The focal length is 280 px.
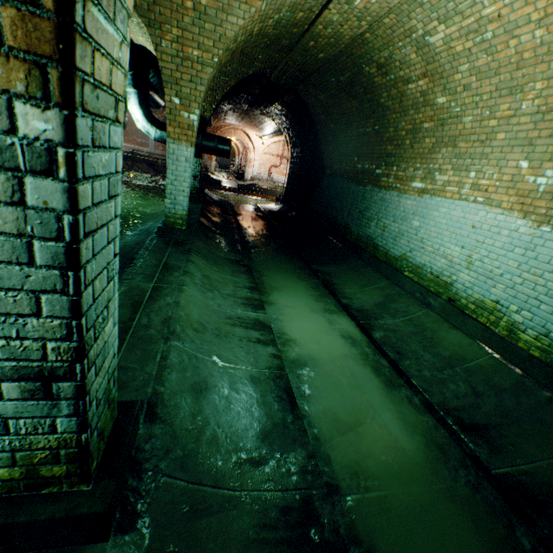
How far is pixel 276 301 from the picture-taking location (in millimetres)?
5125

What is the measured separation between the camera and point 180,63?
4504mm

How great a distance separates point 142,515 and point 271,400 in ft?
4.78

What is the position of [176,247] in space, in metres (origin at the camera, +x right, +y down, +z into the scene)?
(-1.91, -0.55, 5.30)

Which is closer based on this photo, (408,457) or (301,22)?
(408,457)

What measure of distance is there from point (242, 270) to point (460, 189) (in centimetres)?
426

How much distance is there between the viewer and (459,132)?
475 cm

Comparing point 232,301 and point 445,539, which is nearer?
point 445,539

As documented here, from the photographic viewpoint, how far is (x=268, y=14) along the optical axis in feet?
14.6

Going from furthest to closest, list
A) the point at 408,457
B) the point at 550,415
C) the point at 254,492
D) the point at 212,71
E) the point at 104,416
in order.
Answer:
the point at 212,71 → the point at 550,415 → the point at 408,457 → the point at 254,492 → the point at 104,416

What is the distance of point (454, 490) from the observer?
240 cm

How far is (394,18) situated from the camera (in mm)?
4418

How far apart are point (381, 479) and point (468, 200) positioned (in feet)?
14.5

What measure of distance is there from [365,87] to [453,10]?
299 cm

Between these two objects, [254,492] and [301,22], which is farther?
[301,22]

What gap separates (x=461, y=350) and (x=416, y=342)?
59 centimetres

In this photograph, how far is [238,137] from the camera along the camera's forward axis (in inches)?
1080

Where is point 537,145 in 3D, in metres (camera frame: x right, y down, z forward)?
(3.44, -1.72, 3.63)

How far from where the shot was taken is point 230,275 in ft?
17.6

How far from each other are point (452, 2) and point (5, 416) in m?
5.93

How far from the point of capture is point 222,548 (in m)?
1.55

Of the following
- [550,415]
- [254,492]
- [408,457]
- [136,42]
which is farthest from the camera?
[136,42]

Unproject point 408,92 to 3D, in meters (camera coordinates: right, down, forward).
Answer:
(2.61, -3.66, 5.48)
